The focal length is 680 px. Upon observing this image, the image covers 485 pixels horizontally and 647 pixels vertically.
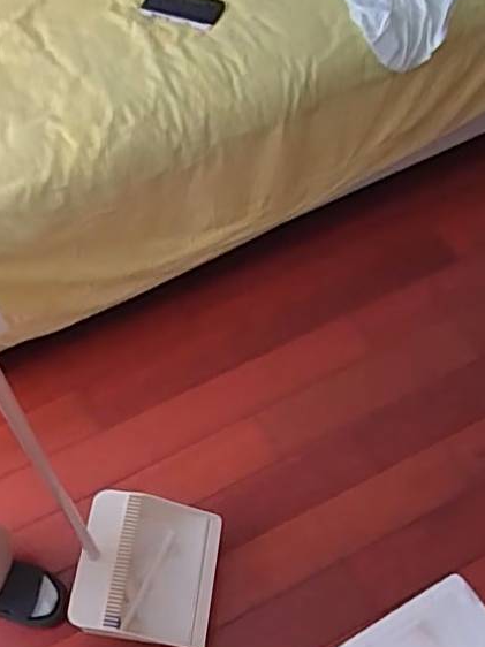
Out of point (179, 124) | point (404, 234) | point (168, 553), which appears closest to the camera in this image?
point (168, 553)

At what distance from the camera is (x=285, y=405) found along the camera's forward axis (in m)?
1.47

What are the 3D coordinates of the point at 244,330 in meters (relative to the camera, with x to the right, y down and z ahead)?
(0.006, 0.027, 1.596)

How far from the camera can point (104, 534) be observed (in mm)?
1126

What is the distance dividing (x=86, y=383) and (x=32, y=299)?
0.648 ft

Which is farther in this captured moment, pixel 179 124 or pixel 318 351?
pixel 318 351

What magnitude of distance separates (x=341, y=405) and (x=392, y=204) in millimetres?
589

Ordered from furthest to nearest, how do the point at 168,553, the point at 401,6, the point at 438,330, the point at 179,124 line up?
the point at 438,330 > the point at 401,6 > the point at 179,124 > the point at 168,553

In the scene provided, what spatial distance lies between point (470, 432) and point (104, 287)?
82.0cm

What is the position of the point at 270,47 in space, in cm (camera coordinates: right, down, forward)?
(5.1, -48.3, 138.0)

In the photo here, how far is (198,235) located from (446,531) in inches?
30.52

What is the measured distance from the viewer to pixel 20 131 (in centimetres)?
126.5

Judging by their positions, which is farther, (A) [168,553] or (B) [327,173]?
(B) [327,173]

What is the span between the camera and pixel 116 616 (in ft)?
3.65

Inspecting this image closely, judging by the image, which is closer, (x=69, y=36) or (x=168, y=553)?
(x=168, y=553)

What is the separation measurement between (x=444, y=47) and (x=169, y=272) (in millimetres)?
704

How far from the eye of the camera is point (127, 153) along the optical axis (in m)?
1.29

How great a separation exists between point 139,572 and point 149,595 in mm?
44

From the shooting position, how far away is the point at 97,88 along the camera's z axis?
51.24 inches

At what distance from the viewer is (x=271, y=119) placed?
1386 mm

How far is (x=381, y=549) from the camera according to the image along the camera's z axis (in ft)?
4.11

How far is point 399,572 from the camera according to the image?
1.21 meters

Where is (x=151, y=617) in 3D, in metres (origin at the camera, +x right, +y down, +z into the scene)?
(-0.159, 0.512, 1.114)
